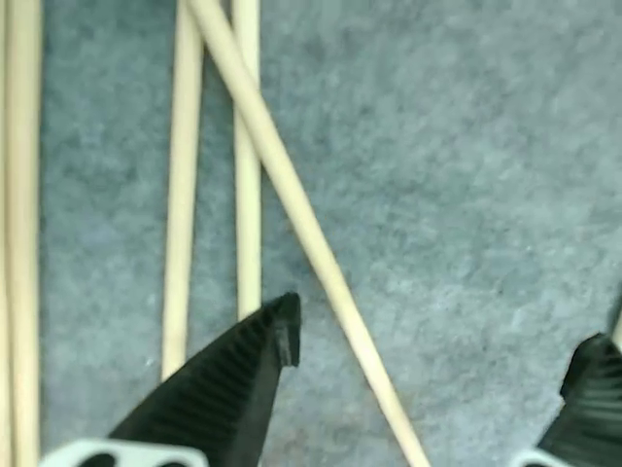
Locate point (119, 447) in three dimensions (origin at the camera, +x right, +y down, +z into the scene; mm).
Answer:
(-35, 36, 75)

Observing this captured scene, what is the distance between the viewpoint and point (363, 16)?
11.3 cm

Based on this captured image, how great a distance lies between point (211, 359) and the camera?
99mm

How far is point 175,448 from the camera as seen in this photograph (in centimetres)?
8.0

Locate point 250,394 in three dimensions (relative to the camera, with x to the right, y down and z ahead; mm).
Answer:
(-16, 34, 94)

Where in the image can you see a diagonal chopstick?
(293, 204)

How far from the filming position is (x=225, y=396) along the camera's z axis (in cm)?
9.2

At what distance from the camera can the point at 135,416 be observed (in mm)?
85

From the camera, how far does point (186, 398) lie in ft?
0.294

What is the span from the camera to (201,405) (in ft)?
0.292

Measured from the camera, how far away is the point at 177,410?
3.43 inches
